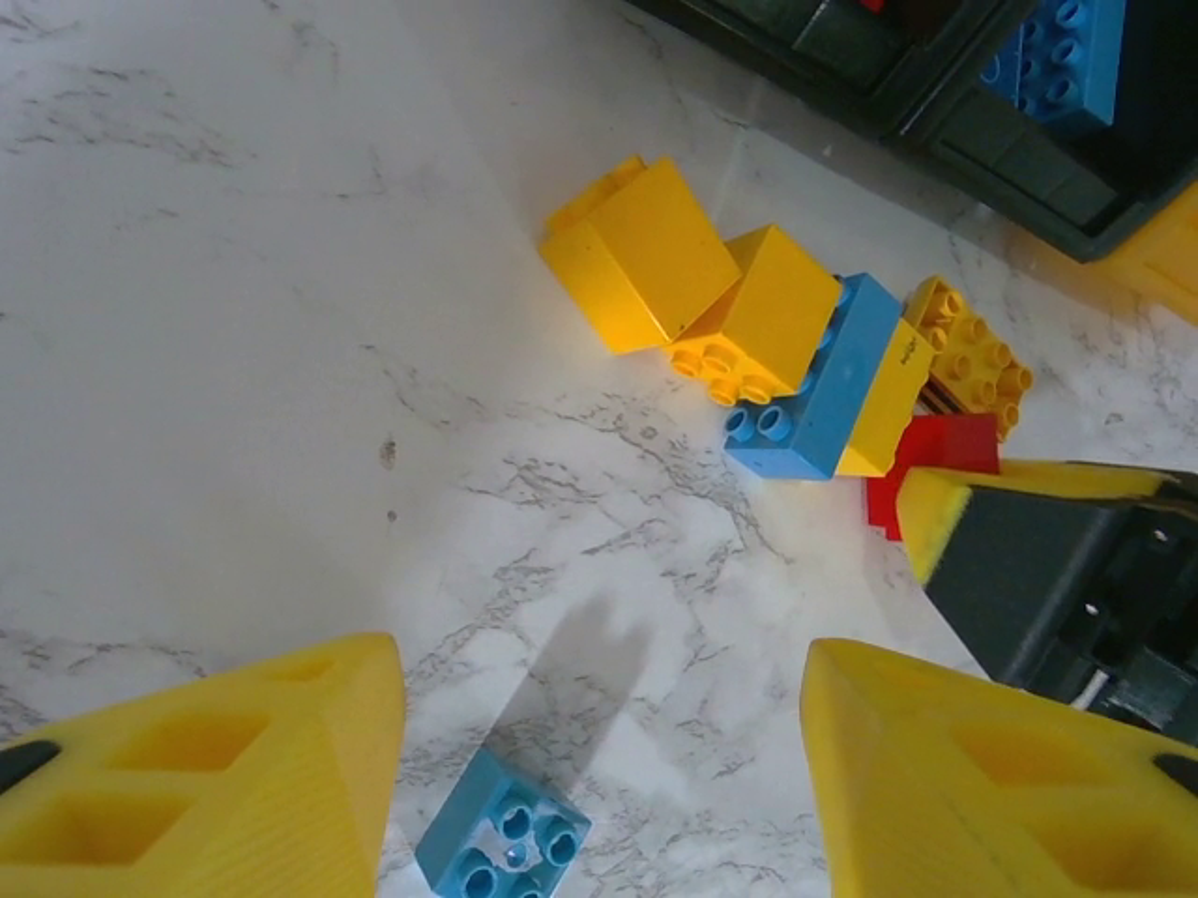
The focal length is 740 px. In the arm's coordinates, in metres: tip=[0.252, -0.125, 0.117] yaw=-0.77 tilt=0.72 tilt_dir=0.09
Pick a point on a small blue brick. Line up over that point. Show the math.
Small blue brick: at (1071, 36)
Spot straight below the gripper: (398, 562)
Error right in the image ≈ 0.248 m
Error up in the image ≈ 0.191 m
Image right, in the arm's axes = (cos(yaw), sin(yaw)) = (cos(-0.77), sin(-0.77)) = (0.718, -0.696)
Image up, in the arm's axes = (-sin(yaw), cos(yaw)) = (0.696, 0.718)
Move = error right × image right + error up × image up = 0.248 × (0.718, -0.696) + 0.191 × (0.696, 0.718) = (0.311, -0.035) m
Goal = tip + move = (0.252, -0.125) + (0.311, -0.035) = (0.563, -0.160) m
Distance to move = √(0.311² + (-0.035)²) = 0.313 m
Lined up before moving (within 0.02 m)? 0.313 ≥ 0.02, so no
